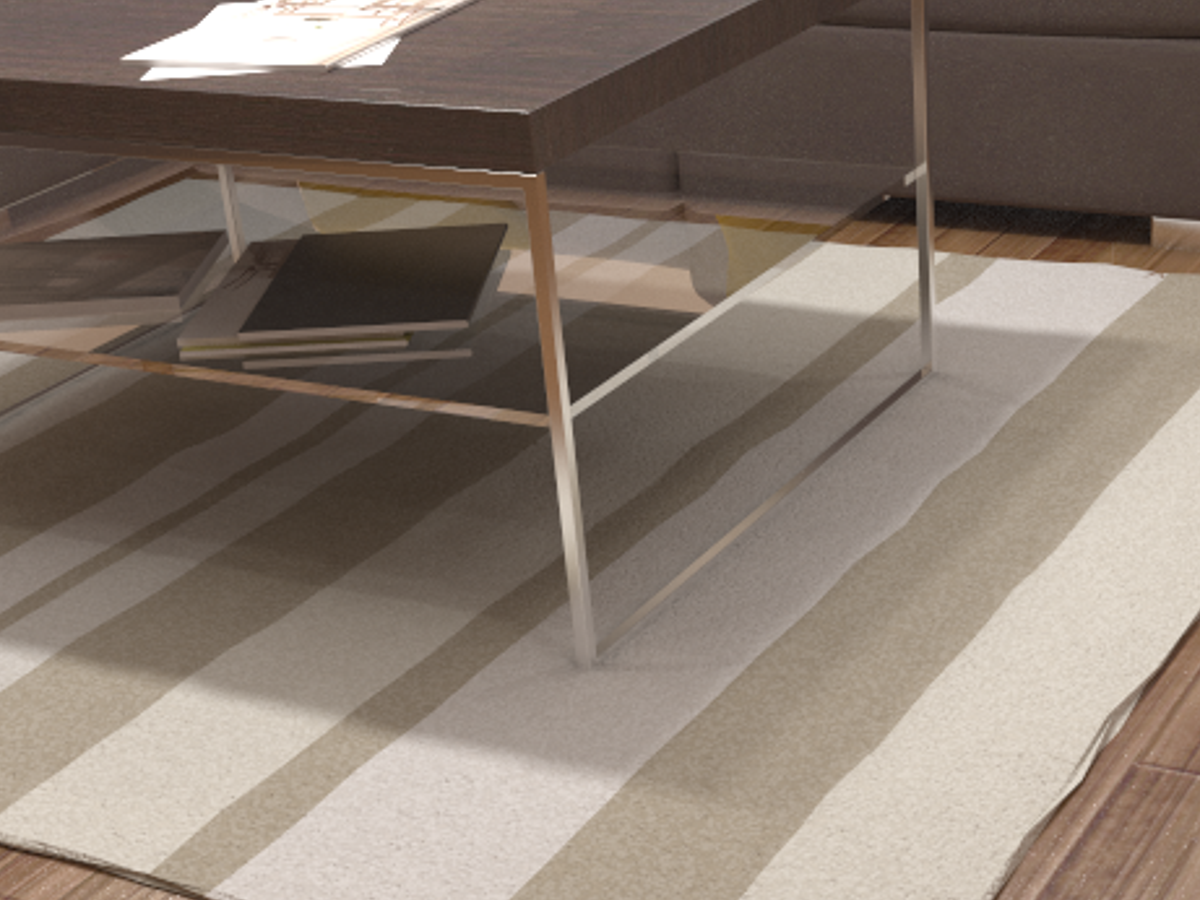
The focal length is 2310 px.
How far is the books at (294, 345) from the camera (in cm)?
253.5
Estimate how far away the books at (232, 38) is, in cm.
236.9
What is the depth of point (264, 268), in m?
2.537
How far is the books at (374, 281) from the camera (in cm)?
252.1
